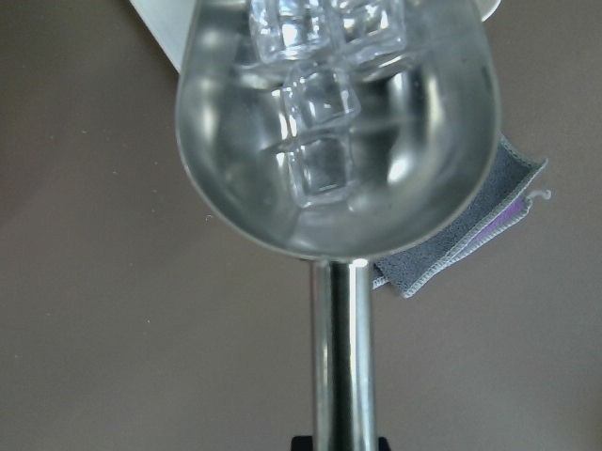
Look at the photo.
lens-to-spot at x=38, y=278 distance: 0.307 meters.
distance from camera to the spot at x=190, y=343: 0.310 meters.
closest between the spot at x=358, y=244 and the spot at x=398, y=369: The spot at x=358, y=244.
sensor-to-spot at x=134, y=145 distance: 0.302 meters.
